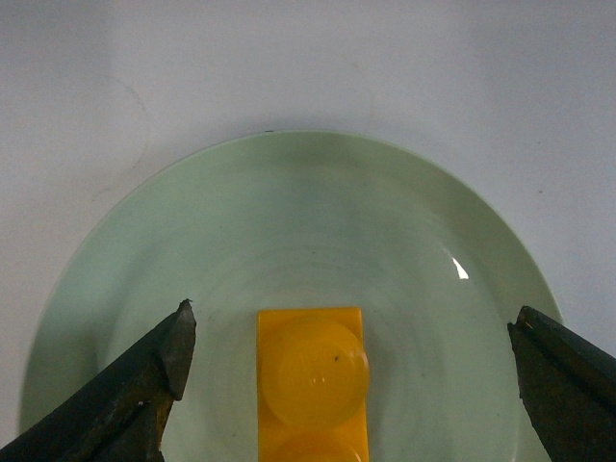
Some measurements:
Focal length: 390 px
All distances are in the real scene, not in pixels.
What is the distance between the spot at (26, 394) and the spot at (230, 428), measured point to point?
Best guess: 6.4 centimeters.
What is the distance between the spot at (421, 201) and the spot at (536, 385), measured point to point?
Best guess: 7.4 centimeters.
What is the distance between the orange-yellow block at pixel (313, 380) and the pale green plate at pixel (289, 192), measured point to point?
Best guess: 7.0 centimeters.
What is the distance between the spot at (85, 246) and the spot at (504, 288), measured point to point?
Best guess: 14.8 centimeters.
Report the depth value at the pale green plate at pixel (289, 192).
15.0 centimeters.
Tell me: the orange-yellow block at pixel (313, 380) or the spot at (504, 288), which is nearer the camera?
The orange-yellow block at pixel (313, 380) is closer to the camera.
